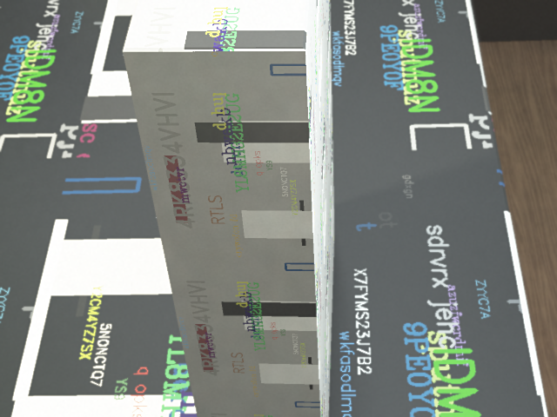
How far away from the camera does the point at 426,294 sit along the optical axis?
1.903ft

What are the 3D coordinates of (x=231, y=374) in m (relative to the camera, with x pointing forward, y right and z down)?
(0.399, -0.018, 0.066)

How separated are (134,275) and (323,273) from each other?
19.8 centimetres

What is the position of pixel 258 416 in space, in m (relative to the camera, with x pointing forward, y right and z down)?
(0.420, -0.008, 0.086)

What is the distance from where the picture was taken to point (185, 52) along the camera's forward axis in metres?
0.28

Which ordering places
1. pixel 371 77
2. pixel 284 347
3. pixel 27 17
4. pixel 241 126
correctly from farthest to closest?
pixel 27 17
pixel 371 77
pixel 284 347
pixel 241 126

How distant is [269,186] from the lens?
0.32 meters

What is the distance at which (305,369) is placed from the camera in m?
0.39

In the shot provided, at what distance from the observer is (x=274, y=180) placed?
0.32m

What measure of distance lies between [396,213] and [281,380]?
24.6 centimetres

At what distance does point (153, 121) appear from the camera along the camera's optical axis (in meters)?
0.30

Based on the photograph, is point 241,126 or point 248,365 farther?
point 248,365

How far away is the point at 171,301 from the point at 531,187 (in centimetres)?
121.4

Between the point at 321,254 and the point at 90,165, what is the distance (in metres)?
0.30

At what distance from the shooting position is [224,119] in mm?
302

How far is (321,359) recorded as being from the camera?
0.42m

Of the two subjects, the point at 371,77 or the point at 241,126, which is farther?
the point at 371,77

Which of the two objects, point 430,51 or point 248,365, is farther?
point 430,51

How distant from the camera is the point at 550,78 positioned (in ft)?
6.20

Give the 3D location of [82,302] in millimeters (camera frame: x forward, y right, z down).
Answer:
(589, -114, 55)

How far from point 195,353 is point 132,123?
33.5cm

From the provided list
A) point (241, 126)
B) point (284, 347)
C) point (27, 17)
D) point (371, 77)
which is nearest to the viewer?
point (241, 126)

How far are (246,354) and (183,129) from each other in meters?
0.12
